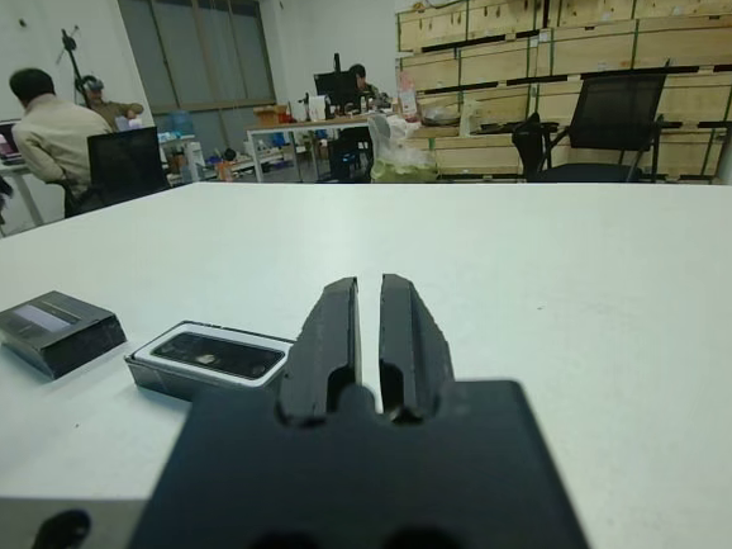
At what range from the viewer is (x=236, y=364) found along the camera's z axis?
214mm

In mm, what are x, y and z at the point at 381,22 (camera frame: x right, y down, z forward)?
(153, -2418, 3784)

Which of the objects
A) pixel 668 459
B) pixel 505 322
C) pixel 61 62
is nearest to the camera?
pixel 668 459

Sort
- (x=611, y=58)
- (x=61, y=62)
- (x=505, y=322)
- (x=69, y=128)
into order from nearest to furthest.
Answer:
(x=505, y=322)
(x=69, y=128)
(x=611, y=58)
(x=61, y=62)

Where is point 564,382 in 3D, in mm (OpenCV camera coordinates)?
(110, 60, 204)

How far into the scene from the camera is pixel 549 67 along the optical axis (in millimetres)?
2396

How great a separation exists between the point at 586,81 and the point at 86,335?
102.16 inches

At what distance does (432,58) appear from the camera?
2.80 m

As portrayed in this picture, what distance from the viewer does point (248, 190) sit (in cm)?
80.3

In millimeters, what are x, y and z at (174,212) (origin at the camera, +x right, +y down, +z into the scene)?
(-345, -111, 688)

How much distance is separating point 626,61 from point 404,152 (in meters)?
1.34

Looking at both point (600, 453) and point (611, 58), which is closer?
point (600, 453)

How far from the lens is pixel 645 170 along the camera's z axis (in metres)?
2.23

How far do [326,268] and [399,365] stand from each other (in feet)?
1.04

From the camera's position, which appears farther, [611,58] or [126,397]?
[611,58]

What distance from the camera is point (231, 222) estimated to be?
1.915 ft

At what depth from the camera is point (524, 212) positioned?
1.606ft

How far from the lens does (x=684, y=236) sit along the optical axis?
368 millimetres

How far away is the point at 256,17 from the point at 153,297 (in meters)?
5.63

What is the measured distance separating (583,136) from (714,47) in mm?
737

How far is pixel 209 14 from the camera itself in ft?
14.14

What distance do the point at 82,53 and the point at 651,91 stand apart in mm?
4256

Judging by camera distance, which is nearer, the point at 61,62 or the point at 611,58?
the point at 611,58
